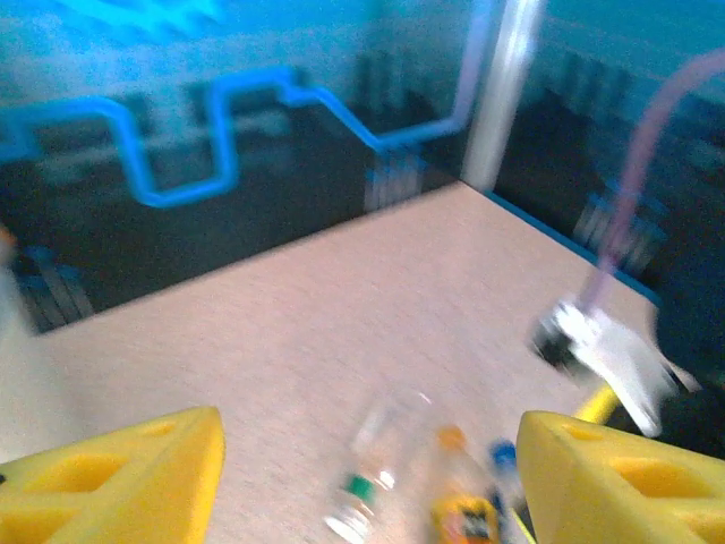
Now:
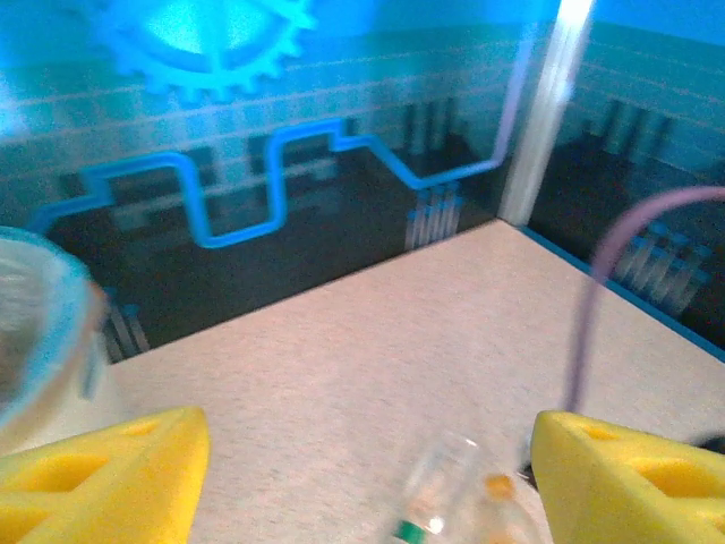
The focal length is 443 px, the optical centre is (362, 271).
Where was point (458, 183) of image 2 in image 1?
[418, 142]
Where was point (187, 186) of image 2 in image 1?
[122, 136]
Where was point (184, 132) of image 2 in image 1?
[115, 75]
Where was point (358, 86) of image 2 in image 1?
[307, 31]
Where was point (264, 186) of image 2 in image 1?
[208, 139]
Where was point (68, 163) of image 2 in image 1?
out of view
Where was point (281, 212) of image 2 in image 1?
[229, 168]
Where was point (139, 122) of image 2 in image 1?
[63, 62]
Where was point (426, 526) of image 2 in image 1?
[376, 479]
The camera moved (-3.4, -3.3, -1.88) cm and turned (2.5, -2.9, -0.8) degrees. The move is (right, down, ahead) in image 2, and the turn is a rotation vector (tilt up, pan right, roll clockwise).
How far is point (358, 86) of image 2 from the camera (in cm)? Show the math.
Match in image 1: (307, 31)
Lens distortion: small
Without the rotation = (307, 31) rotated by (-2.5, 2.9, 0.8) degrees = (334, 56)
Disparity in y = 56 - 86 = -30 px
Pixels from centre = 56 - 271 = -215 px
Depth = (focal length * move down - pixels from centre * move ahead) / disparity = (443 * (-3.3) - (-215) * (-1.88)) / (-30) = (-1461.9 - 404.2) / (-30) = -1866.1 / (-30) = 62.2 cm
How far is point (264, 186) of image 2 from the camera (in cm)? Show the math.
Match in image 1: (208, 139)
Lens distortion: small
Without the rotation = (208, 139) rotated by (-2.5, 2.9, 0.8) degrees = (236, 160)
Disparity in x = 236 - 264 = -28 px
Pixels from centre = 236 - 362 = -126 px
Depth = (focal length * move right - pixels from centre * move ahead) / disparity = (443 * (-3.4) - (-126) * (-1.88)) / (-28) = (-1506.2 - 236.88) / (-28) = -1743.08 / (-28) = 62.3 cm
